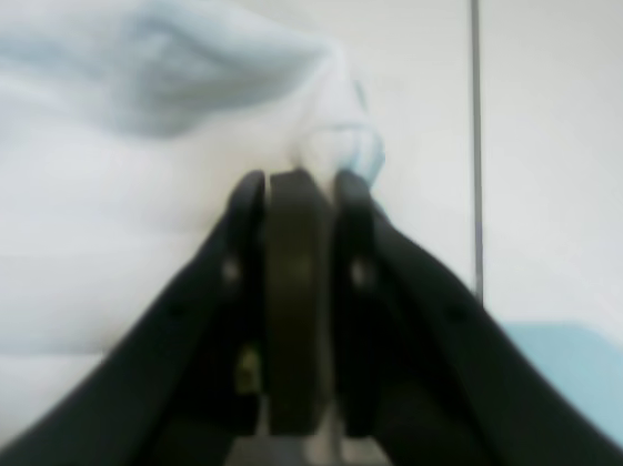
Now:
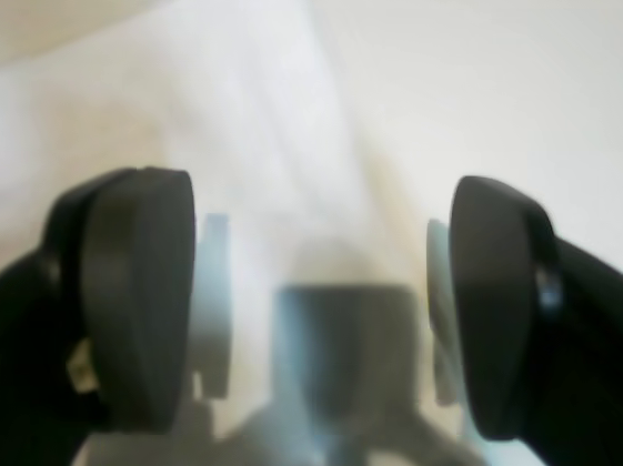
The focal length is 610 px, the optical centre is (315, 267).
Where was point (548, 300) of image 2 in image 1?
on the gripper
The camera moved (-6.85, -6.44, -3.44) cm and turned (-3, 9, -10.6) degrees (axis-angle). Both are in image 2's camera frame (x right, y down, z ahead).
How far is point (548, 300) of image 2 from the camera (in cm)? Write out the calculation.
In image 1: it moves with the camera, so can't triangulate
Depth ≈ 8.0 cm
